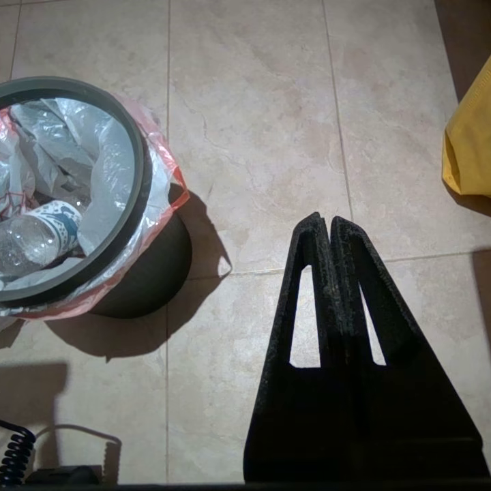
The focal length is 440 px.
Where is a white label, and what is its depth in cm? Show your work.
Location: (57, 213)
Edges: (46, 204), (76, 246)
Span in pixels = √((76 − 46)² + (246 − 204)²) = 52 px
Physical span ≈ 6.2 cm
Depth = focal length × physical span ÷ span in pixels = 440 × 6.2 ÷ 52 = 52.5 cm
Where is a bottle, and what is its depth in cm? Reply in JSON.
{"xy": [33, 237], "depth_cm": 50.0}
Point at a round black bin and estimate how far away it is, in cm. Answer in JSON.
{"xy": [154, 278], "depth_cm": 59.9}
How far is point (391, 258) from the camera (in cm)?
70.1
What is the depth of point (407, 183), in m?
0.733
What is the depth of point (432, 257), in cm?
69.6
